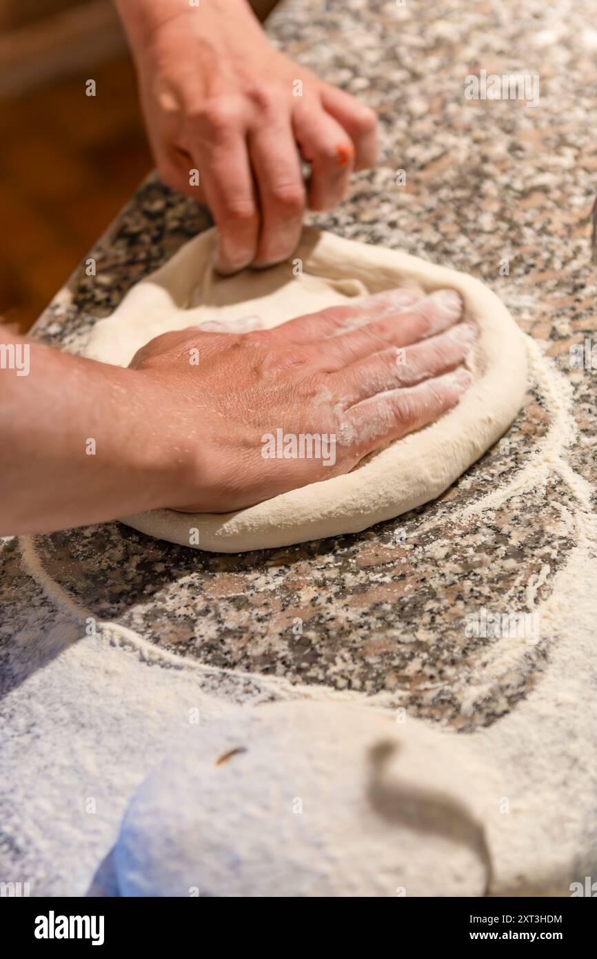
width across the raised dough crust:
245 millimetres
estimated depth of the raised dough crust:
702 millimetres
